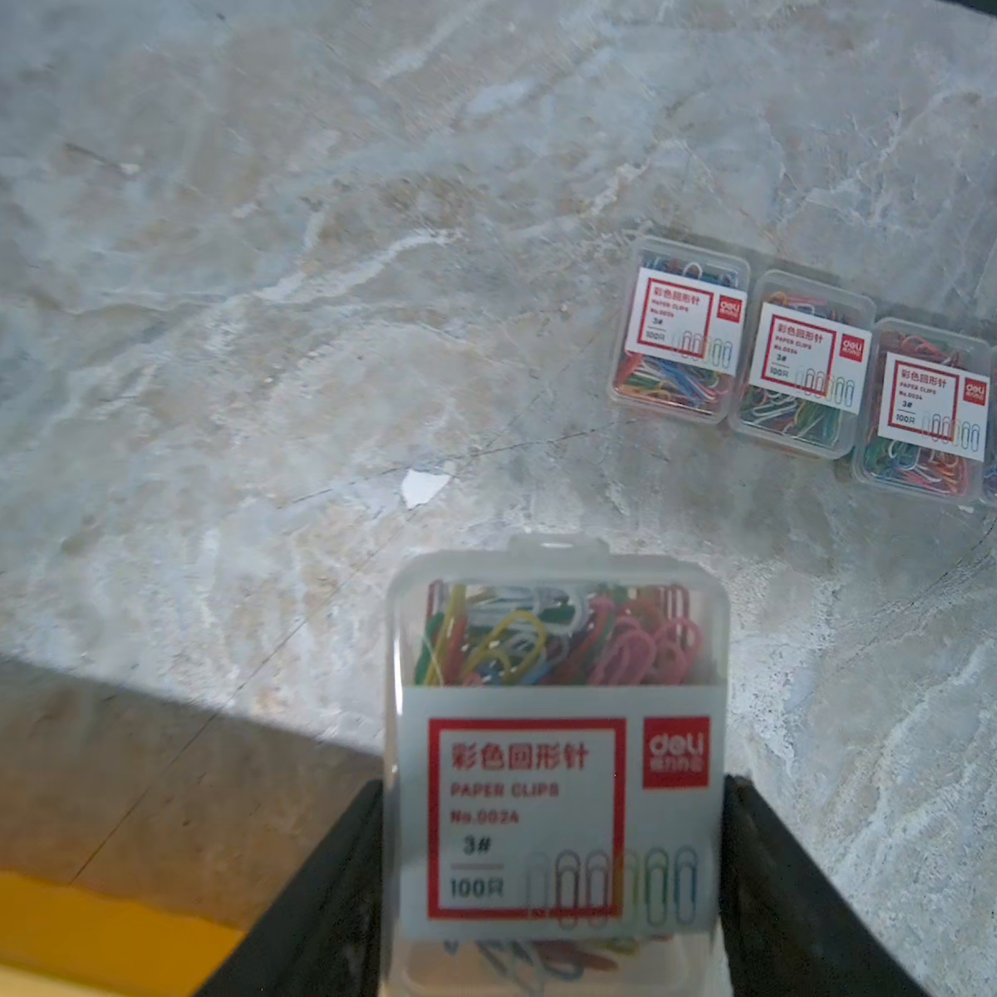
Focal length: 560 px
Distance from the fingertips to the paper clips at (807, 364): 20.7 cm.
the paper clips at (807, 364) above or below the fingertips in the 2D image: Above.
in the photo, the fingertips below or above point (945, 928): Above.
